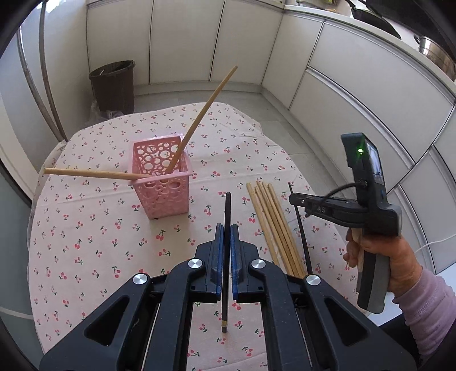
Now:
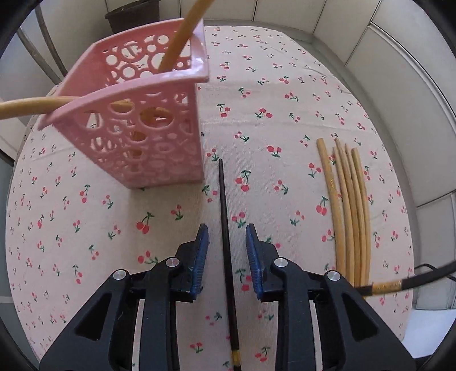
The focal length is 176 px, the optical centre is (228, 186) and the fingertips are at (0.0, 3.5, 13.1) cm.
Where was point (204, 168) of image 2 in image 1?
[188, 206]
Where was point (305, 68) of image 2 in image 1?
[242, 136]
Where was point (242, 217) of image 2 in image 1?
[209, 227]
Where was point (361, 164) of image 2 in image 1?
[275, 193]
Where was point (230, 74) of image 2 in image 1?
[195, 150]
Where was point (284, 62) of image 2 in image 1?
[228, 134]
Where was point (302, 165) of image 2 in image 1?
[238, 199]
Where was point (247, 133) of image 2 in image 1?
[207, 186]
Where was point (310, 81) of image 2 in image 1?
[244, 146]
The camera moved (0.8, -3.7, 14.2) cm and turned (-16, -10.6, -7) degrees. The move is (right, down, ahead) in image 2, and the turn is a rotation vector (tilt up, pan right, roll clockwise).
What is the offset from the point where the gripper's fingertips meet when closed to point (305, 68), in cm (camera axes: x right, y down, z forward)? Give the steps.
In image 1: (242, 136)
Lens distortion: too large to triangulate
Depth ≈ 20.3 cm
Right of the camera ≈ 11.8 cm
Down from the camera ≈ -17.8 cm
Offset = (right, down, depth) − fingertips = (11.8, -17.8, 20.3) − (0.0, 3.5, 13.1) = (11.8, -21.3, 7.2) cm
Between the fingers? no
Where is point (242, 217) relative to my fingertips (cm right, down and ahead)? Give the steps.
In image 1: (209, 227)
Lens distortion: small
Without the rotation = (209, 227) rotated by (16, 10.6, 7) degrees = (240, 176)
Disparity in y = 176 − 217 = -41 px
Pixels from centre = 176 − 186 = -10 px
Depth = (focal length × move down − pixels from centre × move ahead) ÷ disparity = (176 × (-3.7) − (-10) × 14.2) ÷ (-41) = (-651.2 − (-142)) ÷ (-41) = -509.2 ÷ (-41) = 12.4 cm
Right of the camera = (x − centre x) × depth ÷ focal length = (242 − 228) × 12.4 ÷ 176 = 1.0 cm
Down from the camera = (y − centre y) × depth ÷ focal length = (217 − 186) × 12.4 ÷ 176 = 2.2 cm
Offset = (right, down, depth) − fingertips = (1.0, 2.2, 12.4) − (0.0, 3.5, 13.1) = (1.0, -1.3, -0.7) cm
Between the fingers? maybe
